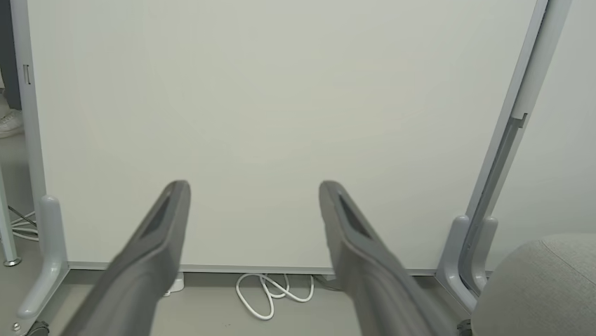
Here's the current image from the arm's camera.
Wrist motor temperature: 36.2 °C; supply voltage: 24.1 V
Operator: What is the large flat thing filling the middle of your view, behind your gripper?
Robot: A whiteboard
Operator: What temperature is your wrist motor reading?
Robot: 36.2 °C
Operator: What depth would a depth sensor at the camera report for the grey seat at column 582, row 310? Tell me briefly.
Robot: Maybe 49.8 cm.
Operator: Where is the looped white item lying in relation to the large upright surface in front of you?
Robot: It is lying on the floor at the bottom edge of the large white board.
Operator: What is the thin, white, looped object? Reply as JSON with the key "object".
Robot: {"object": "cable"}
